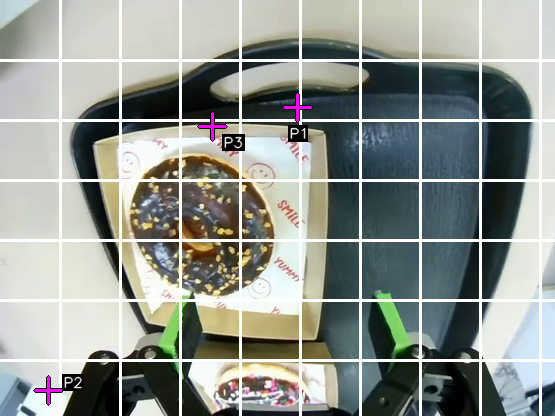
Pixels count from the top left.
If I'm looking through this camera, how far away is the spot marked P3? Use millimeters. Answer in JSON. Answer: {"estimate_mm": 152}
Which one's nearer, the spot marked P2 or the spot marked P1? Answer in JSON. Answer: {"estimate": "spot marked P1"}
